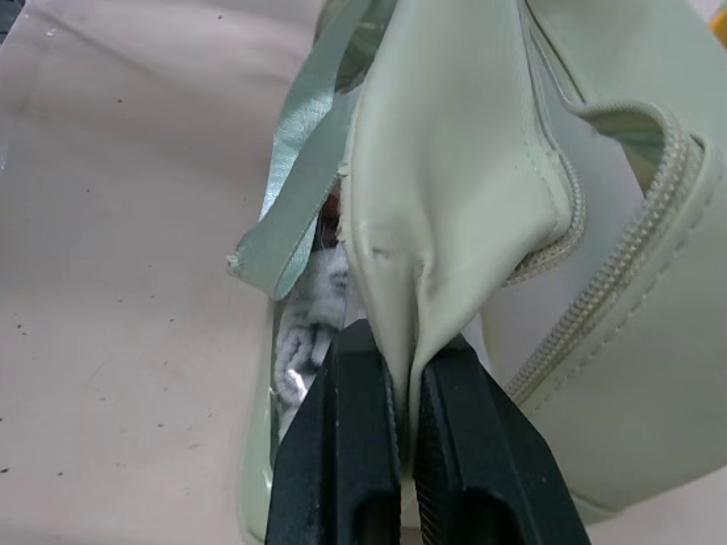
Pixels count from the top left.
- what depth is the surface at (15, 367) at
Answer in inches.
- 7.1 inches, roughly.
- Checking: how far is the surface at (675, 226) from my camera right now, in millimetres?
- I'd estimate 73 millimetres.
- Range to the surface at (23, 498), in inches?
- The camera is 6.1 inches from the surface at (23, 498).
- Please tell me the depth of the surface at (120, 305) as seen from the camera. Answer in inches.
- About 8.1 inches from the camera.
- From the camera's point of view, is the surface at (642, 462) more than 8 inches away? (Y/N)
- N
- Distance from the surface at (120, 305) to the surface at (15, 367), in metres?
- About 0.043 metres.
